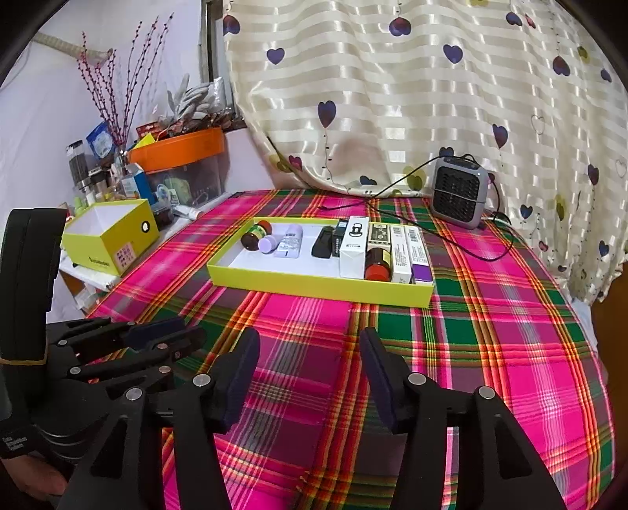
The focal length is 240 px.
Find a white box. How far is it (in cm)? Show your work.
Pixel: (354, 241)
Opposite edges: (340, 246), (365, 248)
Span in pixels = √((365 − 340)² + (248 − 246)²) = 25 px
Actual span ≈ 3.0 cm
Depth = focal length × actual span / span in pixels = 240 × 3.0 / 25 = 28.8 cm
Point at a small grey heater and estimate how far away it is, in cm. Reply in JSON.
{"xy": [461, 183], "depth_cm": 37.7}
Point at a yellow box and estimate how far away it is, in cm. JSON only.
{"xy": [110, 234], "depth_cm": 31.4}
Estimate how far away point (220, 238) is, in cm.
43.0
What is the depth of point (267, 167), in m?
0.60
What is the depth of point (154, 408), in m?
0.06
